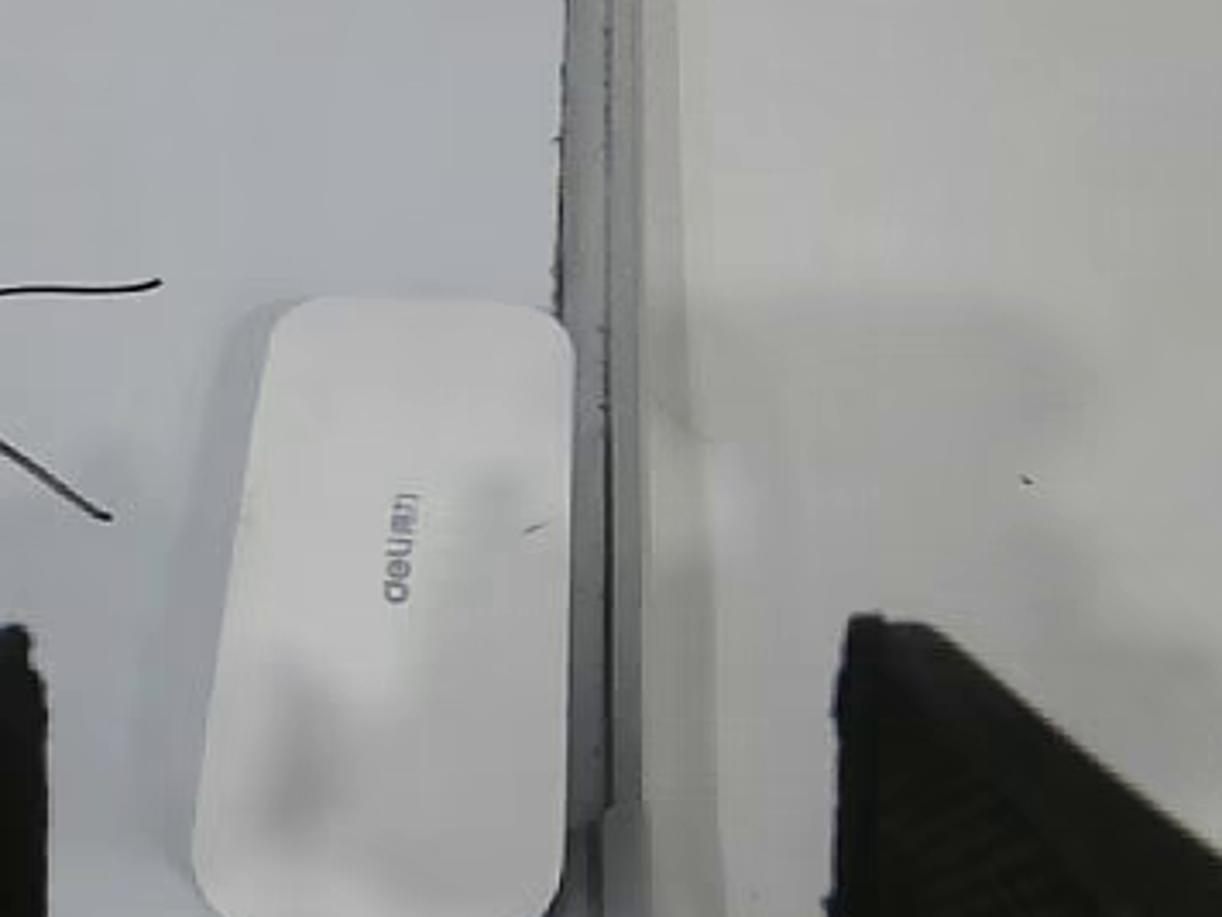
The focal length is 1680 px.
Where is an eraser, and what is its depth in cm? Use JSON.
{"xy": [389, 623], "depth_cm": 29.8}
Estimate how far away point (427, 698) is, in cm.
29.0
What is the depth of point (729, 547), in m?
0.341
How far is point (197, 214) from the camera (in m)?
0.388
